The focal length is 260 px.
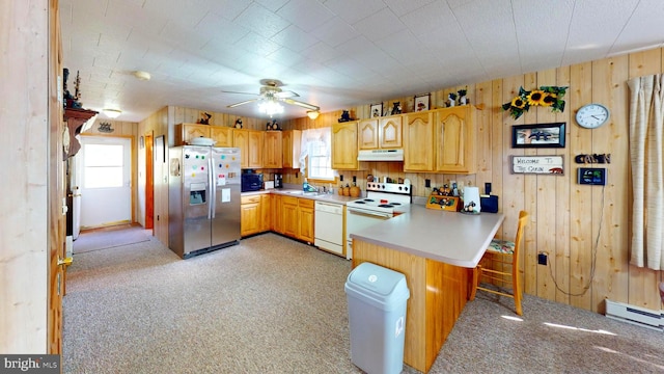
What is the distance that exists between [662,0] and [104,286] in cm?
549

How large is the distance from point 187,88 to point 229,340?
301 centimetres

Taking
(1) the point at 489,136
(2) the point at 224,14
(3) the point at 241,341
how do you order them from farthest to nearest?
(1) the point at 489,136
(3) the point at 241,341
(2) the point at 224,14

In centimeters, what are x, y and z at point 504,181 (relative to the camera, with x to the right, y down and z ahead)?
(200, -7, 299)

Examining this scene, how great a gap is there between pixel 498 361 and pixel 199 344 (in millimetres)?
2329

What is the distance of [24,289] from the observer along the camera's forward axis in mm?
772

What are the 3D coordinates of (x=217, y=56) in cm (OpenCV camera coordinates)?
(-106, -120, 239)

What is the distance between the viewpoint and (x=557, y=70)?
2.64 metres

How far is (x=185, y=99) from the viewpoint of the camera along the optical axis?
3.90 metres

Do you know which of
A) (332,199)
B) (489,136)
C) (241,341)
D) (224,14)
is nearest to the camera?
(224,14)

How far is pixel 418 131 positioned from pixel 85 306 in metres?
4.16

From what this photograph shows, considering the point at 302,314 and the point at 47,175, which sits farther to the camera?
the point at 302,314

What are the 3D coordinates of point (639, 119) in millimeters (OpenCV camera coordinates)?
(2671, -581, 2244)

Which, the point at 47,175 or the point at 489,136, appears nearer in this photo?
the point at 47,175

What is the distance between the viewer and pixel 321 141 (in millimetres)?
5062

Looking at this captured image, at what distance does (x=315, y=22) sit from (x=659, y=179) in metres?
3.09

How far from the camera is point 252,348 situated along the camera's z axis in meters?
2.07

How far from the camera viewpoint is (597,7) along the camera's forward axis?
5.44 feet

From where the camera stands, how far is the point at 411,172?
372 centimetres

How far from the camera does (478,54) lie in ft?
7.73

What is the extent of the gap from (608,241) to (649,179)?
647 mm

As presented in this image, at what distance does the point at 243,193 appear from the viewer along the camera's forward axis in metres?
4.84
